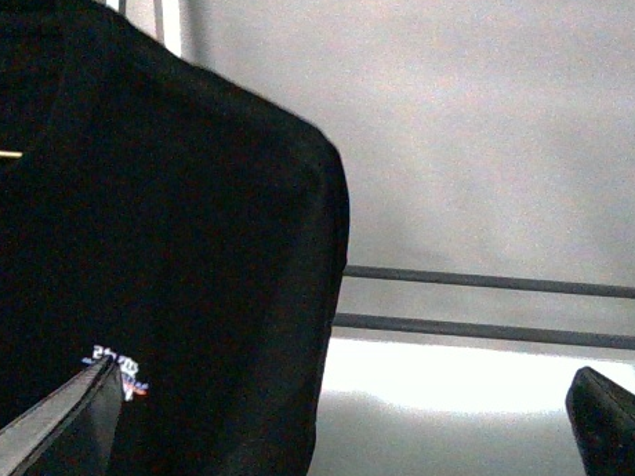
<question>Looking at the image, does the black T-shirt near [124, 214] sit to the right of the end effector?</question>
<answer>No</answer>
<question>What's the camera depth reading for the black T-shirt near [124, 214]? Tell me briefly.</question>
<answer>Maybe 25.4 cm.</answer>
